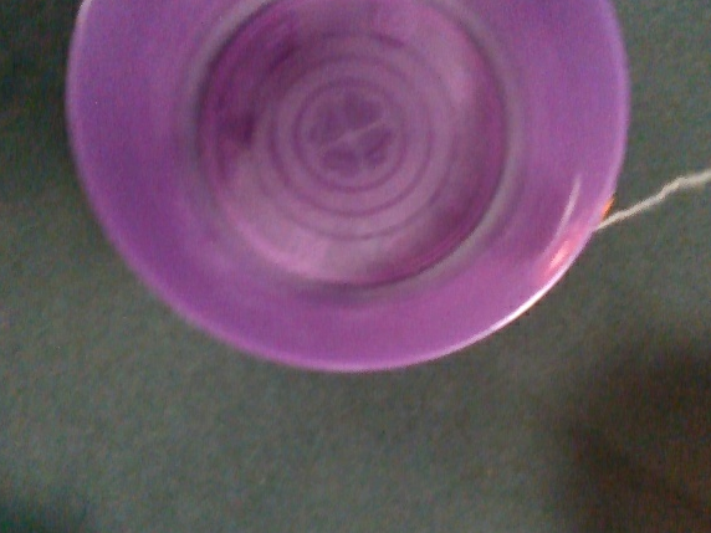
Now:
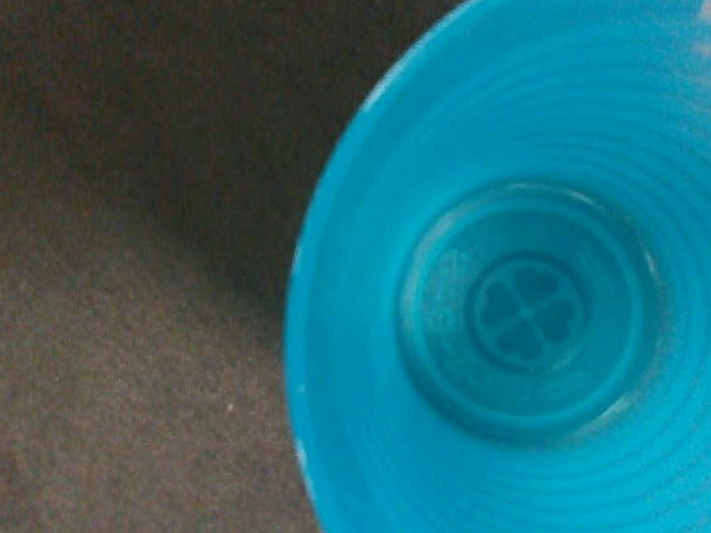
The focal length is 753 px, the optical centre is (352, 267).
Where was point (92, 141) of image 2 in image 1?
out of view
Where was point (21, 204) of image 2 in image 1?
out of view
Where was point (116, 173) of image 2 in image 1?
out of view
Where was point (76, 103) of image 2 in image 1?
out of view
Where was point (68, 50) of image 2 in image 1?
out of view
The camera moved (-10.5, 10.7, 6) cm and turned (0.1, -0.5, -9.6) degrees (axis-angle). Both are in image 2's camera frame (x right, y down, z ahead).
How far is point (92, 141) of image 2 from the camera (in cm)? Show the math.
In image 1: out of view, so can't triangulate
Depth by eye ≈ 15.3 cm
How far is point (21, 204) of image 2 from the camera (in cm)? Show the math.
In image 1: out of view, so can't triangulate
Depth by eye ≈ 15.3 cm
